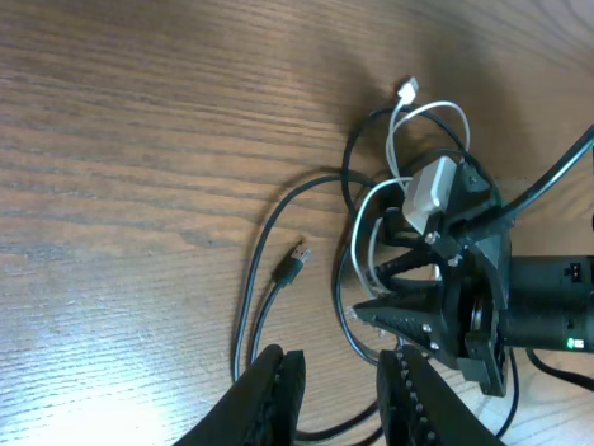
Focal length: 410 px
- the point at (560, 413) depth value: 50cm
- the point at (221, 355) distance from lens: 28cm
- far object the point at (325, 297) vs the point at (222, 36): The point at (325, 297)
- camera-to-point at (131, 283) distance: 26cm
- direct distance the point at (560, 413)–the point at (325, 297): 41cm
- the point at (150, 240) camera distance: 26cm
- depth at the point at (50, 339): 24cm
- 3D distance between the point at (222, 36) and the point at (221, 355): 21cm
